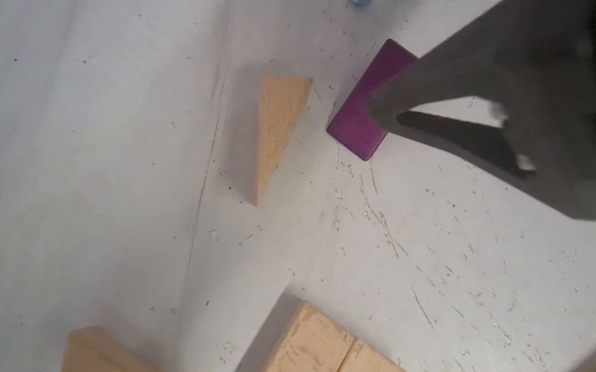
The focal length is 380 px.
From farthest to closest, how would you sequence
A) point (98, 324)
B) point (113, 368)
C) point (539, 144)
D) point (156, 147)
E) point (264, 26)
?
point (264, 26) → point (156, 147) → point (98, 324) → point (113, 368) → point (539, 144)

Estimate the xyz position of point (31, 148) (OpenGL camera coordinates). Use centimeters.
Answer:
(-14.6, 1.9, -19.6)

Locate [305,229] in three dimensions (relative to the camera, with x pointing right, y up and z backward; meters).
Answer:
(0.003, -0.023, -0.206)

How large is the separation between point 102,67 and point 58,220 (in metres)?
0.085

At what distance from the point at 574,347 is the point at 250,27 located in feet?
0.810

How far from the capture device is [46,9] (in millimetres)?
216

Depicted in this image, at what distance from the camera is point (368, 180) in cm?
21.8

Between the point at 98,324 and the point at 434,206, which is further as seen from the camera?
the point at 434,206

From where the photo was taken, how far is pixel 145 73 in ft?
0.706

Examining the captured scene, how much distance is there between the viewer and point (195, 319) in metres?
0.187

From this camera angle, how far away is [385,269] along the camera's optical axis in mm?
207

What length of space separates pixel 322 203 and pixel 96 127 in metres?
0.132

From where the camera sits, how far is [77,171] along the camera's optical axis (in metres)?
0.197

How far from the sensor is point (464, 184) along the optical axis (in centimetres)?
22.5

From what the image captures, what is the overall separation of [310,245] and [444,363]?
0.089 meters

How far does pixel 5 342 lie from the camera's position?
0.566ft

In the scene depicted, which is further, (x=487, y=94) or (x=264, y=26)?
(x=264, y=26)

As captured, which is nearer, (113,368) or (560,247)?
(113,368)

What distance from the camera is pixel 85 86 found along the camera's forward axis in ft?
0.684

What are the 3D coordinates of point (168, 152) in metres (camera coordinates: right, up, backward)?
(-0.073, 0.017, -0.206)

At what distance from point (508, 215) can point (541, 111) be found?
144 millimetres

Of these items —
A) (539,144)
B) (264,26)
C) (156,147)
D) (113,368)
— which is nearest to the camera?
(539,144)
